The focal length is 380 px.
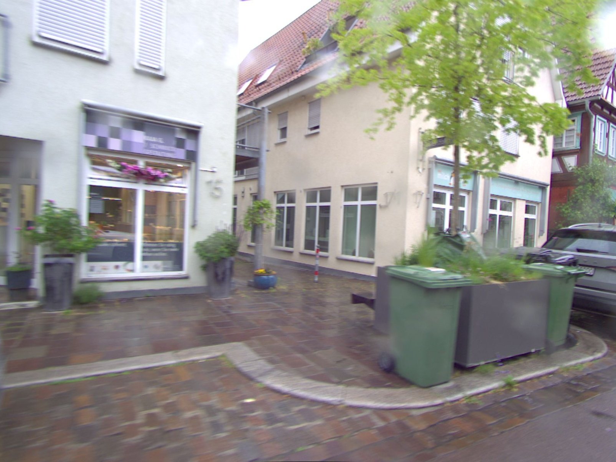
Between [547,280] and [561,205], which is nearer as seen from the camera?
[547,280]

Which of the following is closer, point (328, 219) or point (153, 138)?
point (153, 138)

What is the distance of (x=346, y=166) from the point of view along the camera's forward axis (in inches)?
425

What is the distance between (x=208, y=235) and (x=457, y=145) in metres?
4.52

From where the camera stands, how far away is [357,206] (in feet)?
34.5

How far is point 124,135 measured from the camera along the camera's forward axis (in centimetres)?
630

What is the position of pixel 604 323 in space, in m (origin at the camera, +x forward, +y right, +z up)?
(5.50, 4.33, -1.30)

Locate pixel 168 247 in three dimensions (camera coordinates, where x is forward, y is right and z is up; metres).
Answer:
(7.02, -2.58, -0.29)

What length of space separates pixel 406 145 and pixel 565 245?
426 cm

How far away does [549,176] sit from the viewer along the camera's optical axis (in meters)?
14.5

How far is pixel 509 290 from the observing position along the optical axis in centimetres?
424

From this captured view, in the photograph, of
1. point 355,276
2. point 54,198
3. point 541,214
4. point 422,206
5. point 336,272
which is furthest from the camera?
point 541,214

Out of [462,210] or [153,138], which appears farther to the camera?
[462,210]

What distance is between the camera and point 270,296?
25.4 ft

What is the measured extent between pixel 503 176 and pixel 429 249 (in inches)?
348

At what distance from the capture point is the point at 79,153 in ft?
19.6

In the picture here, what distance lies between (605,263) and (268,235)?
34.3ft

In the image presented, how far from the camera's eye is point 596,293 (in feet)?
18.5

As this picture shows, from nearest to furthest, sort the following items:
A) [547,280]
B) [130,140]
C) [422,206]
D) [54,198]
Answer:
[547,280] → [54,198] → [130,140] → [422,206]

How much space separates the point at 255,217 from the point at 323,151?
4245 millimetres

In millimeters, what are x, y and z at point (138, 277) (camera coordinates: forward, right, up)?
(6564, -2931, -771)

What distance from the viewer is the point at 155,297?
665cm

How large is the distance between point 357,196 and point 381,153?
138 cm
